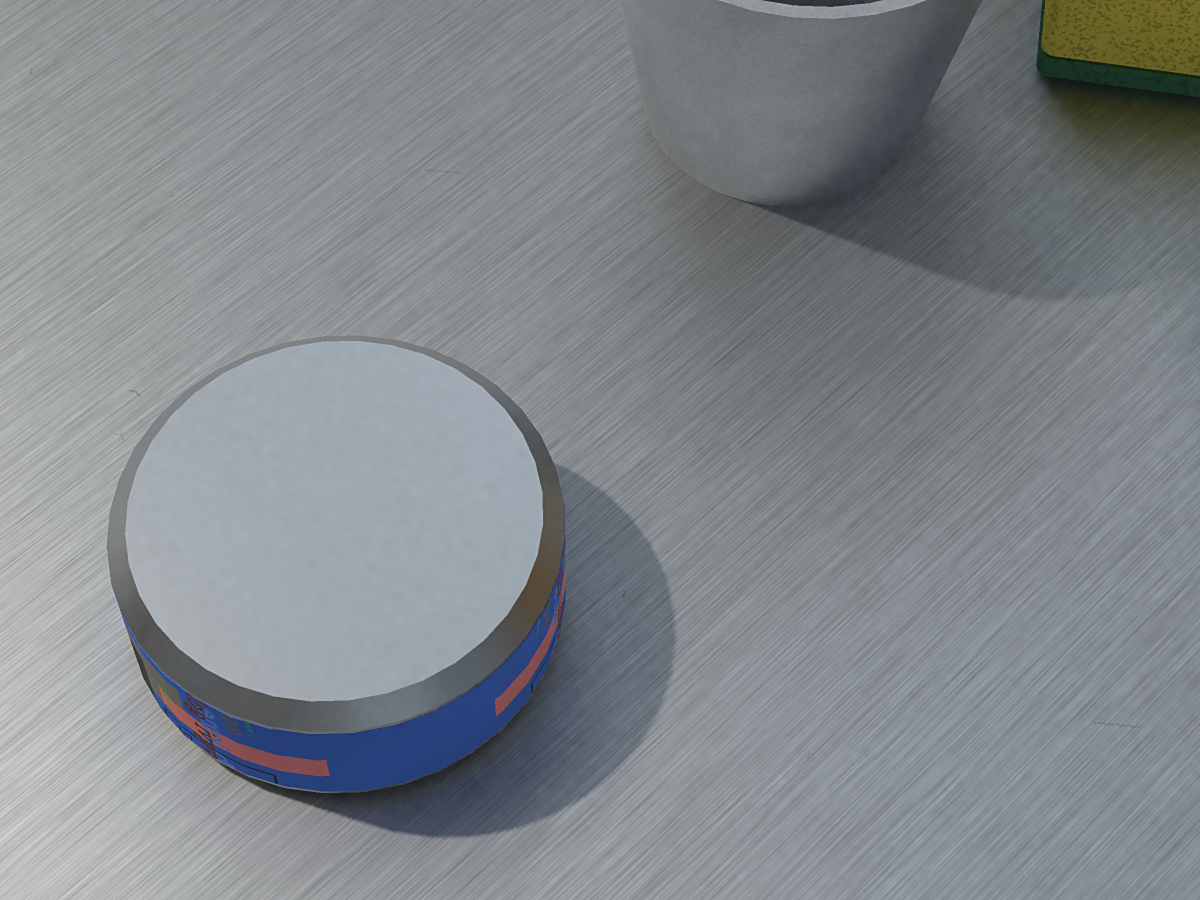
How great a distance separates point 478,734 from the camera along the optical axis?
439 millimetres

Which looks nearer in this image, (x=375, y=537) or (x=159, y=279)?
(x=375, y=537)

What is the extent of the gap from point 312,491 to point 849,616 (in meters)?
0.109

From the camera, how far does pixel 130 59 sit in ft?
1.765

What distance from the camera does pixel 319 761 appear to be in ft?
1.401

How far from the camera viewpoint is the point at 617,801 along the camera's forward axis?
0.444 meters

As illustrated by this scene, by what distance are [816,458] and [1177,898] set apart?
0.113m

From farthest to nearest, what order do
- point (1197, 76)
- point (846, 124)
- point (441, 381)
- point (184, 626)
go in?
1. point (1197, 76)
2. point (846, 124)
3. point (441, 381)
4. point (184, 626)

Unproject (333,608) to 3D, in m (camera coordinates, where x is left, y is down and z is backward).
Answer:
(0.048, 0.029, -0.425)

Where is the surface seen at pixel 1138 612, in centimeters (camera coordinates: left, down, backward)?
(-10.6, 3.2, -46.6)

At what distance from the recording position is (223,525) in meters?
0.434

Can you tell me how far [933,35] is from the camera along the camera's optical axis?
467mm

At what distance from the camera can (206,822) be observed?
0.440 meters

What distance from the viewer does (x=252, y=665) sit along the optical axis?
0.419m

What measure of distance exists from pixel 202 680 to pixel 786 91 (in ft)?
0.542

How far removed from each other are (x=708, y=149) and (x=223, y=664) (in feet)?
0.530

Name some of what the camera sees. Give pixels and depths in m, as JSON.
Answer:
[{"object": "can", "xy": [340, 562], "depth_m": 0.430}]

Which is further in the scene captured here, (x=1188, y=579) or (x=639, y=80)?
(x=639, y=80)
